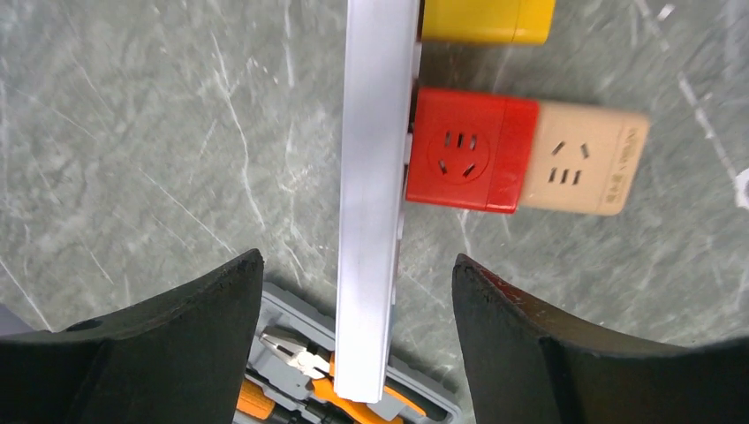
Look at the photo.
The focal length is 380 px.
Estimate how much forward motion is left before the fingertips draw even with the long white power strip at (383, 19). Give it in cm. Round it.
Looks like 8 cm.
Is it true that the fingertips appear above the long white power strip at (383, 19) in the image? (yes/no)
No.
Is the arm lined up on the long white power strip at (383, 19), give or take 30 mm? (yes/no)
No.
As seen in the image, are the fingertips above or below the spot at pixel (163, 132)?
In the image, the fingertips are below the spot at pixel (163, 132).
